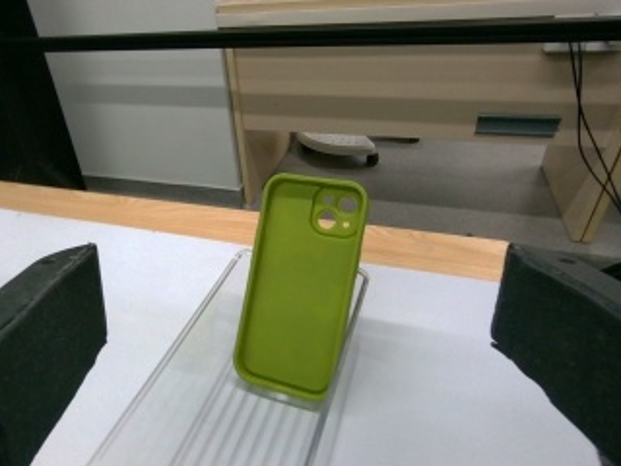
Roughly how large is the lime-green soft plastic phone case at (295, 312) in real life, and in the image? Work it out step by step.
Physical size ≈ 15.3 cm
Edges: (281, 392), (320, 180)
Apparent size = sqrt((320 - 281)^2 + (392 - 180)^2) = 216 px
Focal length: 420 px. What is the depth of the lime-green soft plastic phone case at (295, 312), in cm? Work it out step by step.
Distance from the camera = focal length * physical size / apparent size = 420 * 15.3 / 216 = 29.8 cm
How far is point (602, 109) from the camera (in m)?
1.141
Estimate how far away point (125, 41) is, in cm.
116.1
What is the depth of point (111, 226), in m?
0.512
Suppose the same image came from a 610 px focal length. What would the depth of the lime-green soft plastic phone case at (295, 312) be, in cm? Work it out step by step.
Distance from the camera = focal length * physical size / apparent size = 610 * 15.3 / 216 = 43.2 cm
